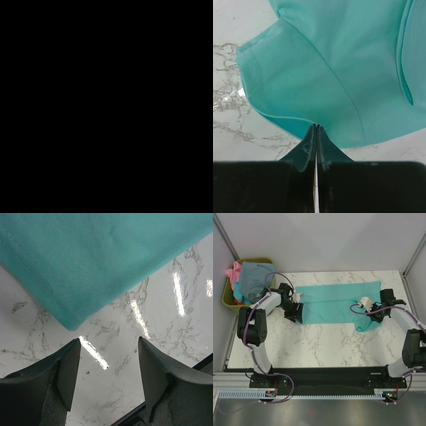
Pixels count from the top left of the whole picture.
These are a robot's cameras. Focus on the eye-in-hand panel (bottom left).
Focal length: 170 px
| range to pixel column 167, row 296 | 0.207 m. |
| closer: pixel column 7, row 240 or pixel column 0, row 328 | Pixel column 7, row 240. |
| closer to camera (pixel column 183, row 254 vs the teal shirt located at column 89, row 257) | The teal shirt located at column 89, row 257. |
